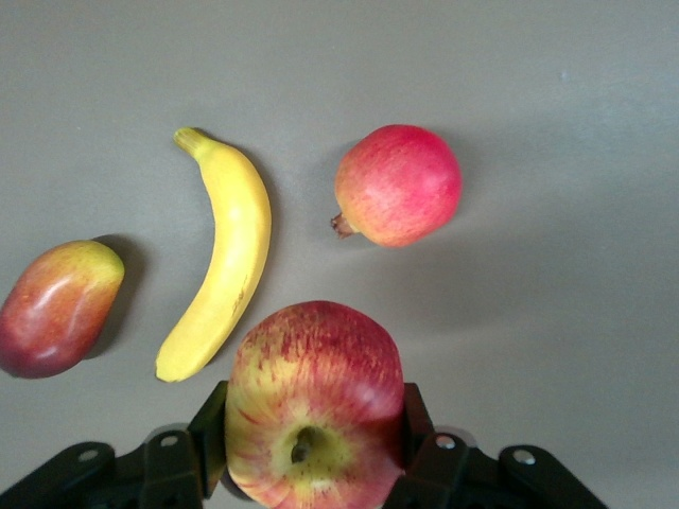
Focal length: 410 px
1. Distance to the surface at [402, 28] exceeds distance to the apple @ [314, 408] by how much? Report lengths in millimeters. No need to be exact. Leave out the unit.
152
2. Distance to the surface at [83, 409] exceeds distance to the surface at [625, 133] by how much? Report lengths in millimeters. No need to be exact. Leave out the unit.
71
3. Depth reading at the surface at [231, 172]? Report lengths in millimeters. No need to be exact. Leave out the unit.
276
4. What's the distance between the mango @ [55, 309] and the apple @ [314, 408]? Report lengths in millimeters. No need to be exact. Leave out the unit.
242
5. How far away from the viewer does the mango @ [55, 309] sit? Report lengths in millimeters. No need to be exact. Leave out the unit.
279
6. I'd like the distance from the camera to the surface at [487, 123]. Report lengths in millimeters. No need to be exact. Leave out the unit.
287
